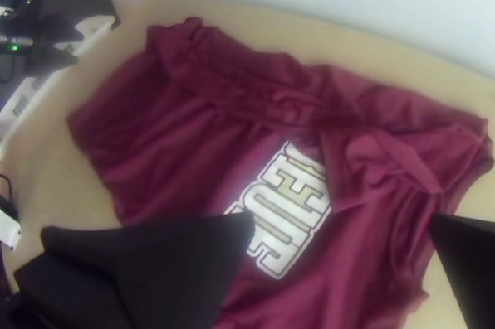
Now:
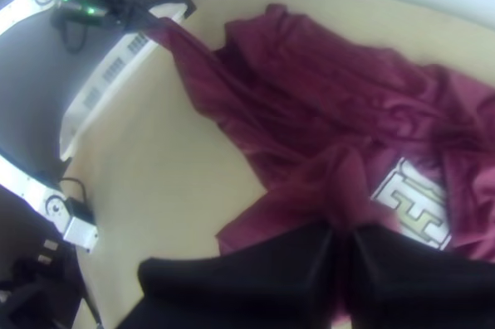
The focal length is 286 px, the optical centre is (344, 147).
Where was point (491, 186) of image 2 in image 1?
[363, 155]
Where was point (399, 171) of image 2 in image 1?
[283, 152]
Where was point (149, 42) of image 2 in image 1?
[76, 52]
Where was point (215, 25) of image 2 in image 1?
[137, 35]
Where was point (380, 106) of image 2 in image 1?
[270, 99]
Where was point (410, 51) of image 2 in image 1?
[302, 55]
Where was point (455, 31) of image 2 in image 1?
[346, 39]
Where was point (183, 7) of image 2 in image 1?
[112, 19]
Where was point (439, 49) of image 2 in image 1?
[329, 53]
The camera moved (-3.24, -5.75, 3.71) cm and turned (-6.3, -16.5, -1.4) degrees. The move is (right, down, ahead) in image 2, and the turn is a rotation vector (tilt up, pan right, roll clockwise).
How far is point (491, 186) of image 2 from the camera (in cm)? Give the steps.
In image 1: (363, 155)
Lens distortion: too large to triangulate
Depth by eye ≈ 23.4 cm
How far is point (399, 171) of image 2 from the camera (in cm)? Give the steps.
In image 1: (283, 152)
Lens distortion: small
Corrected for the turn = (283, 152) rotated by (6.3, 16.5, 1.4) degrees = (367, 120)
Parallax in y = 120 - 171 = -51 px
Pixels from centre = 120 - 147 = -27 px
Depth = (focal length × move down - pixels from centre × move ahead) / parallax = (286 × (-5.75) - (-27) × 3.71) / (-51) = (-1644.5 - (-100.17)) / (-51) = -1544.33 / (-51) = 30.3 cm
